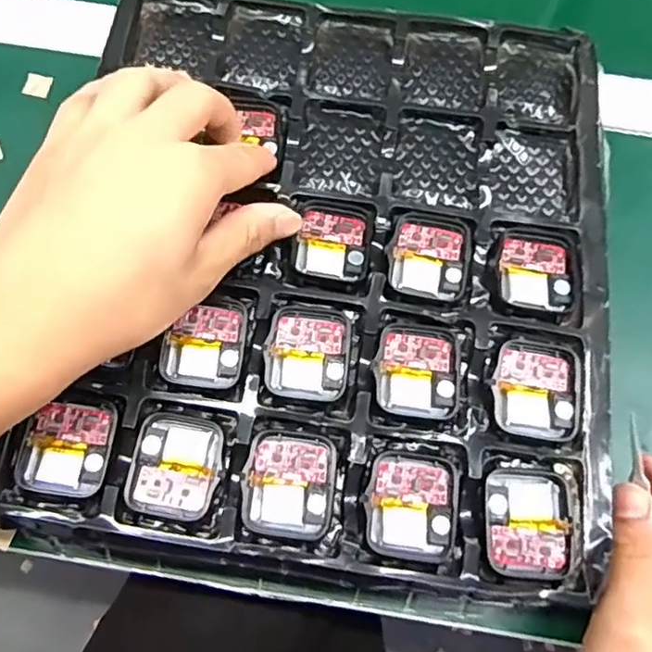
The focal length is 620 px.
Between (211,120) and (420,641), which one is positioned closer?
(211,120)

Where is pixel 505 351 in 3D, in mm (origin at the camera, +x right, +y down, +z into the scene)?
(80, 11, 284)

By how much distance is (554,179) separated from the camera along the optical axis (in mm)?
321

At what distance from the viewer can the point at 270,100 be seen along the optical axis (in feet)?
1.069

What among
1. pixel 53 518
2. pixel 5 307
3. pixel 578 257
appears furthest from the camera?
pixel 578 257

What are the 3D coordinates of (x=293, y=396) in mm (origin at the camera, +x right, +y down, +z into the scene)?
(-15, 31, 275)

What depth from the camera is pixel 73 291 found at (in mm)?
211

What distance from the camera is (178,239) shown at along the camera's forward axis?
0.231 metres

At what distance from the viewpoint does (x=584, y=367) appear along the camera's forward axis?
11.11 inches

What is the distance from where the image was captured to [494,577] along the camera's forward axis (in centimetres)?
25.8

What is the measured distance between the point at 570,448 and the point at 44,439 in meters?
0.225

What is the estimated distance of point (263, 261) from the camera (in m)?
0.297

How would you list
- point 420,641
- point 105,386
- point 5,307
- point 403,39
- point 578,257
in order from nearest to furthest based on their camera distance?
point 5,307, point 105,386, point 578,257, point 403,39, point 420,641

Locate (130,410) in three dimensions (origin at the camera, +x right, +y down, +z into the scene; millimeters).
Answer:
(-85, 37, 263)

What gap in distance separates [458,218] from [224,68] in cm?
15.2

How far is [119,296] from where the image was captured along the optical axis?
0.220 metres

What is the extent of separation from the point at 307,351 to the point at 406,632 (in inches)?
32.65

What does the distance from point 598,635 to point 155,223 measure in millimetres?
246

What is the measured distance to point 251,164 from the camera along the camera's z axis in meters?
0.275

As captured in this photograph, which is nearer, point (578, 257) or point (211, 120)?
point (211, 120)

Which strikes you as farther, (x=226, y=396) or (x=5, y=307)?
(x=226, y=396)

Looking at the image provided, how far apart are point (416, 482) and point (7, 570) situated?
2.894ft

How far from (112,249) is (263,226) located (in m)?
0.077
